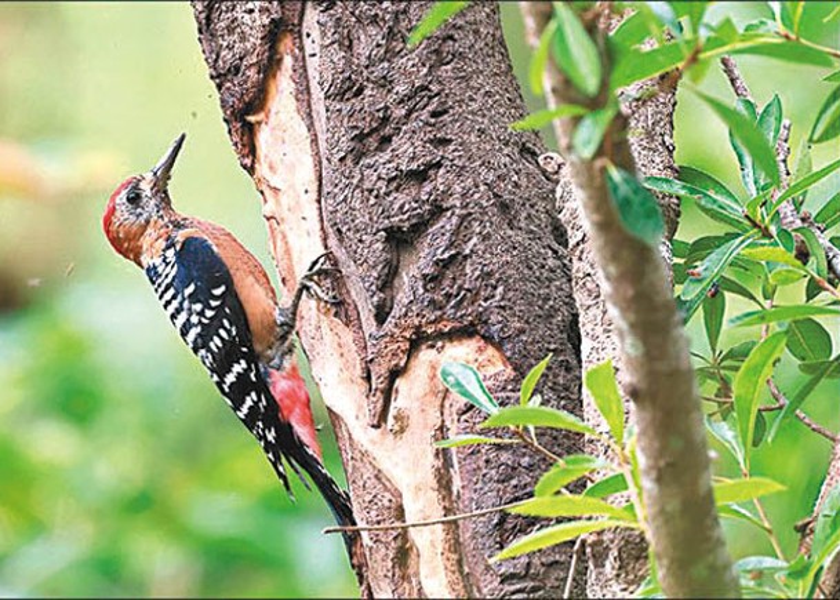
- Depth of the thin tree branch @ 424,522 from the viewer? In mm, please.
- The camera is 902 millimetres from the thin tree branch @ 424,522.
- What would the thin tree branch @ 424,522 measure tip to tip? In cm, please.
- My estimate is 9.5 centimetres.
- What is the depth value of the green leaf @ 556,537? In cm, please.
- The depth is 79.3 centimetres.
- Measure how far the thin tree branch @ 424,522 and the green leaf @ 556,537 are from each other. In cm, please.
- Approximately 12.3 centimetres.
